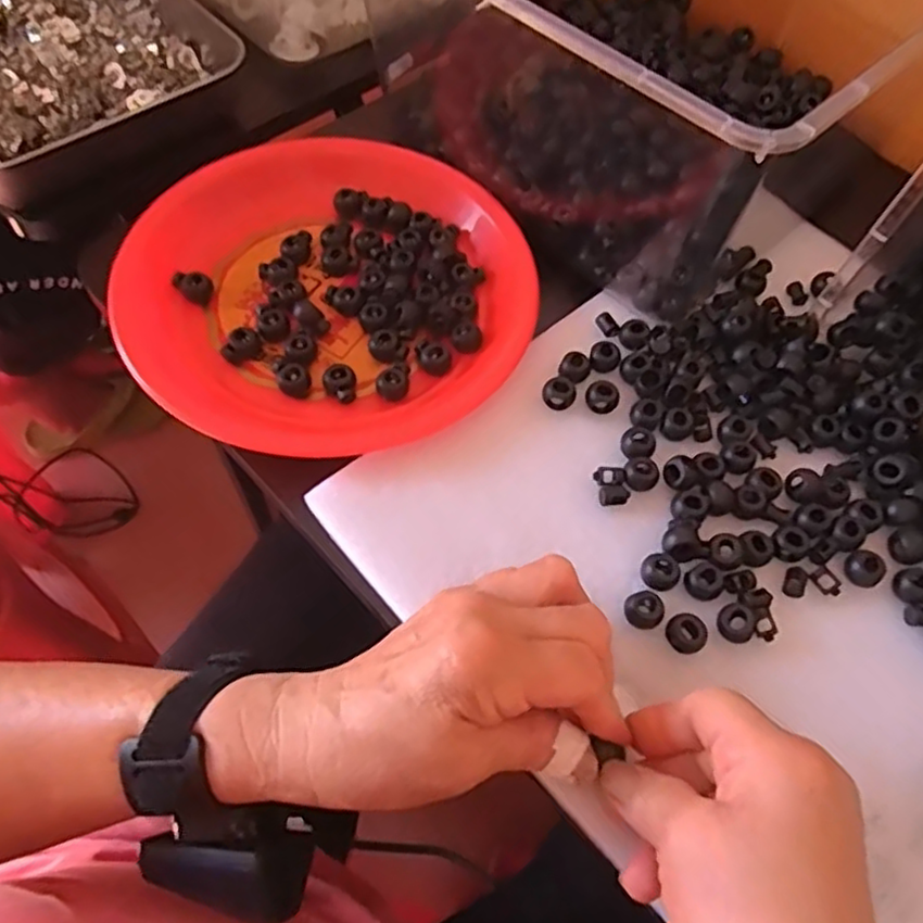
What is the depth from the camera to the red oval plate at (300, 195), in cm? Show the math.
Edge pixels: (107, 297), (539, 297)
True size parallel to the image plane ~ 25.1 cm
Apparent size = 539 - 107 = 432 px
Focal length ~ 720 px
Distance from the camera = focal length * true size / apparent size = 720 * 25.1 / 432 = 41.8 cm
